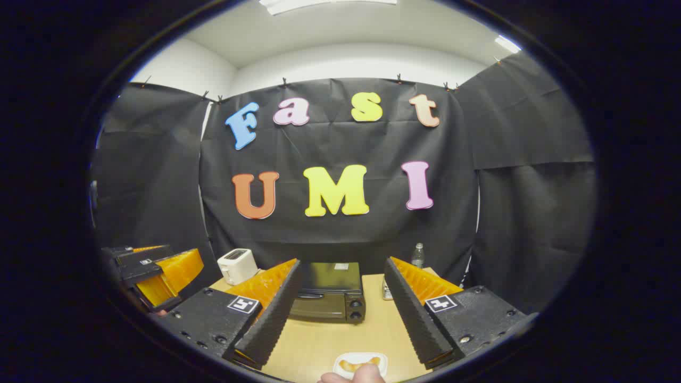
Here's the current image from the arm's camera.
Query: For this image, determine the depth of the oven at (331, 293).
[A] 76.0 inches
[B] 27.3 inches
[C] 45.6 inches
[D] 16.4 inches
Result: D
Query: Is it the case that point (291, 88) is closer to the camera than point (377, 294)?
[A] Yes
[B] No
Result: B
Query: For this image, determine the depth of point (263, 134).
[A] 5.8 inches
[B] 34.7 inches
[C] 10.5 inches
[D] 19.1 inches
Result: B
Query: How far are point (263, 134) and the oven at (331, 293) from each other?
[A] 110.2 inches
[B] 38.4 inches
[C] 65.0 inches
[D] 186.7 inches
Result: B
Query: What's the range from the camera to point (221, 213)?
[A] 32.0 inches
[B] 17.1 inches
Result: A
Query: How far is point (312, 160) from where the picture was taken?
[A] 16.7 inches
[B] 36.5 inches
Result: B
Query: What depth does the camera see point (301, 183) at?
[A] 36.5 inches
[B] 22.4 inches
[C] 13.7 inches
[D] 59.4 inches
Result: A
